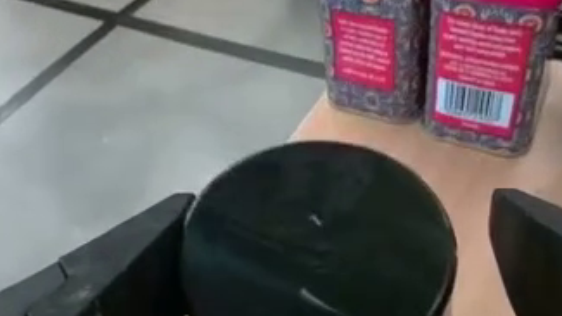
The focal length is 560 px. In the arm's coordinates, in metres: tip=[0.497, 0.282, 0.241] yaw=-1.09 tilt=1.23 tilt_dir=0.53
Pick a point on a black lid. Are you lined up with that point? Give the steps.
Black lid: pixel (319, 261)
Going straight down, the gripper lands at: (338, 214)
Error right in the image ≈ -0.003 m
Error up in the image ≈ -0.021 m
Image right, in the arm's axes = (cos(yaw), sin(yaw)) = (cos(-1.09), sin(-1.09)) = (0.462, -0.887)
Image up, in the arm's axes = (-sin(yaw), cos(yaw)) = (0.887, 0.462)
Move = error right × image right + error up × image up = -0.003 × (0.462, -0.887) + (-0.021) × (0.887, 0.462) = (-0.020, -0.007) m
New position = tip + move = (0.497, 0.282) + (-0.020, -0.007) = (0.477, 0.275) m
Length of the move = √((-0.020)² + (-0.007)²) = 0.021 m
Lined up (within 0.02 m)? 0.021 ≥ 0.02, so no
